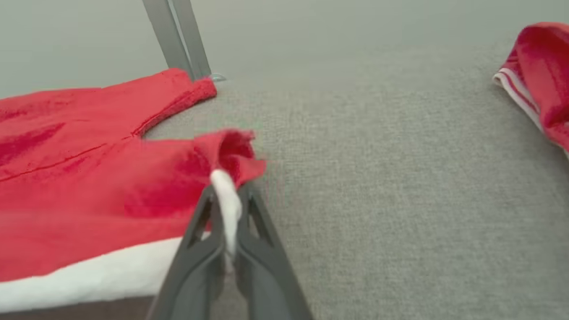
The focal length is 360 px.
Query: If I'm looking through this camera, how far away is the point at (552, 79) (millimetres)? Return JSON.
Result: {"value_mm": 214}
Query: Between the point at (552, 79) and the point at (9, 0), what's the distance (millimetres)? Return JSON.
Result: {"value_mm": 737}
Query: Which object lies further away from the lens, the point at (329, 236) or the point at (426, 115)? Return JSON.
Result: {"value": "point at (426, 115)"}
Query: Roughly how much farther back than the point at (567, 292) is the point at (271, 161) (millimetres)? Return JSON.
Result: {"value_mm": 76}
